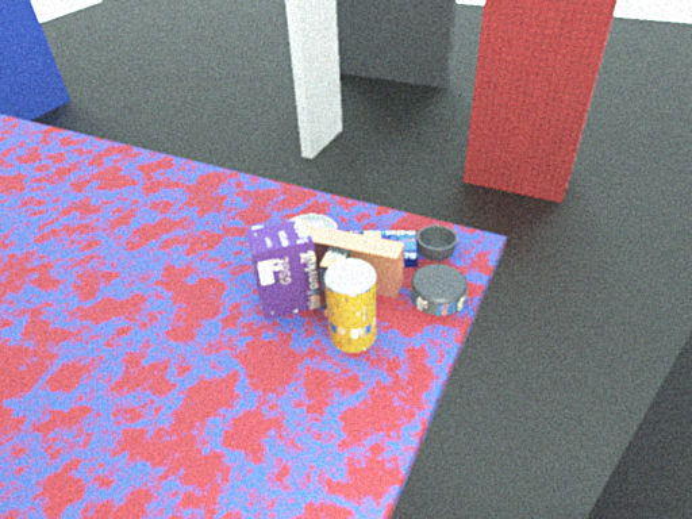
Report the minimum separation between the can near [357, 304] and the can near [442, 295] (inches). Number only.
3.0
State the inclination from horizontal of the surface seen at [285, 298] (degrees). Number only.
90
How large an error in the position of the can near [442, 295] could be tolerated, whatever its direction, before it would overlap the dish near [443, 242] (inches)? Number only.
1.6
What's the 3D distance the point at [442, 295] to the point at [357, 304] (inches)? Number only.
6.2
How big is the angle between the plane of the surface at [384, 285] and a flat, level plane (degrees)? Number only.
90
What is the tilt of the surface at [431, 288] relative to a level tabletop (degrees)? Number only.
0
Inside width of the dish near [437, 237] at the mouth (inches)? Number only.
2.4
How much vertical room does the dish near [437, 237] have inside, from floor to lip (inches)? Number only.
1.0
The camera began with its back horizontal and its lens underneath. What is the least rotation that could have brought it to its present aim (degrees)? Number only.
50
